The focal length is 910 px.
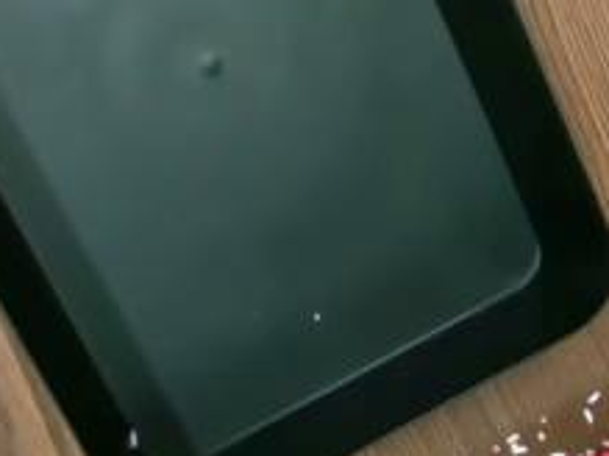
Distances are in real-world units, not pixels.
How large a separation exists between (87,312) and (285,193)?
8.0 cm

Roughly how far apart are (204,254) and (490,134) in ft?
0.374

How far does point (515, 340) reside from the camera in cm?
34.2

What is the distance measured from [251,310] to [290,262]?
0.072 ft

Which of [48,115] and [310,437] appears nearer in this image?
[48,115]

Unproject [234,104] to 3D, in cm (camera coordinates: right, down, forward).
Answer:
(-2.4, -4.3, 31.8)

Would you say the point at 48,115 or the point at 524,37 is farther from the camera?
the point at 524,37

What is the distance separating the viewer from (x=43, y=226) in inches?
12.25

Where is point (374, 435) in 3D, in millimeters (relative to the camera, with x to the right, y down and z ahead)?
(26, 77, 332)

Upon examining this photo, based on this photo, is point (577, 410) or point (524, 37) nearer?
point (524, 37)

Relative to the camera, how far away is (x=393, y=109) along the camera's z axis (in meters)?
0.327

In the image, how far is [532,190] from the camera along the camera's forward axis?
1.108 feet

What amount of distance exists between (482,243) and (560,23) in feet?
0.287

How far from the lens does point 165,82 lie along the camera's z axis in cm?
31.3

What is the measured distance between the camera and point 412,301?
1.102ft

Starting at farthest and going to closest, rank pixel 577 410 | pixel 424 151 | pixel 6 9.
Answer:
pixel 577 410 > pixel 424 151 > pixel 6 9

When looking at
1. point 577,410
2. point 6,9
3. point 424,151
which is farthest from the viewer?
point 577,410

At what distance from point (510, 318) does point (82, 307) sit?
15.8 cm

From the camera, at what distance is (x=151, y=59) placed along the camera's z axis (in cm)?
31.2

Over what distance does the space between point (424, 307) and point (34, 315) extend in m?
0.139

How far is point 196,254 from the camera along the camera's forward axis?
12.61 inches

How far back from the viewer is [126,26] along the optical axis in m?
0.310

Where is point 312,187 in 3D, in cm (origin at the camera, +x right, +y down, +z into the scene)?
(0.3, -1.4, 32.5)
